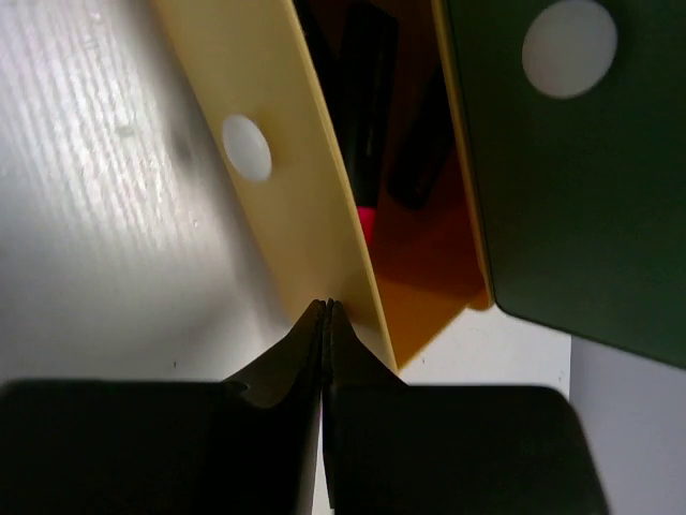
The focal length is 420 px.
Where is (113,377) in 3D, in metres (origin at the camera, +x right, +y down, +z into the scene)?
(-0.086, 0.042, 0.155)

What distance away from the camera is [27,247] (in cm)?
13.2

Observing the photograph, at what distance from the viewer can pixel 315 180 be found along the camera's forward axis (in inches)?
4.74

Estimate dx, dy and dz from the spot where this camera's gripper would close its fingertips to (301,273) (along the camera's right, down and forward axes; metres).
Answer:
(-0.009, -0.013, 0.009)

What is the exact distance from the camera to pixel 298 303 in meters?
0.176

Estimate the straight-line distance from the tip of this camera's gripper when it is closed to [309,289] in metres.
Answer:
0.015

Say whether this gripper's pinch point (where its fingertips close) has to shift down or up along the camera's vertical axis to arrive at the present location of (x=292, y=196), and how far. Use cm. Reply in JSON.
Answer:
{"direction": "up", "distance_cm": 3.8}

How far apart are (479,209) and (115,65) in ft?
0.439

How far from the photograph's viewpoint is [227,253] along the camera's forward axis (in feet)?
0.577

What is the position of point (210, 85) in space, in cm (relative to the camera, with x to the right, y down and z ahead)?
(-4.3, -5.8, 13.6)

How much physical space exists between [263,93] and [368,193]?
0.062 m

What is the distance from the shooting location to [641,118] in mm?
99

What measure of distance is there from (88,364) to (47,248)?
44 mm

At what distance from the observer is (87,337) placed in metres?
0.148

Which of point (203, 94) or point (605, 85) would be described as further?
point (203, 94)

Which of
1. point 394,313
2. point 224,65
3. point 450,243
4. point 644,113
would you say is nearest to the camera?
point 644,113

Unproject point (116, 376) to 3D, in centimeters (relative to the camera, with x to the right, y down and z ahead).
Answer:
(-8.5, 4.2, 15.6)

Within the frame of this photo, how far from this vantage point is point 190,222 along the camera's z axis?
0.164m

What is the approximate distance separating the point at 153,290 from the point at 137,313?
0.010m

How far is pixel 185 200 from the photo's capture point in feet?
0.530

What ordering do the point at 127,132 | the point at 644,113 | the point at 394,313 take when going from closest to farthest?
the point at 644,113
the point at 127,132
the point at 394,313

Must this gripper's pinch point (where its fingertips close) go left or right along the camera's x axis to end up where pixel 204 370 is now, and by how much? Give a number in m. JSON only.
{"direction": "left", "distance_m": 0.053}

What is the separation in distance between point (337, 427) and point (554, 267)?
12.6 cm

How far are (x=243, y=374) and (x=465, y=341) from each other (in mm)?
246

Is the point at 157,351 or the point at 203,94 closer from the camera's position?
the point at 203,94

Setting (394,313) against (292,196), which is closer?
(292,196)

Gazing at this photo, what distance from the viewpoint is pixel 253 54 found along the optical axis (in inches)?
4.35
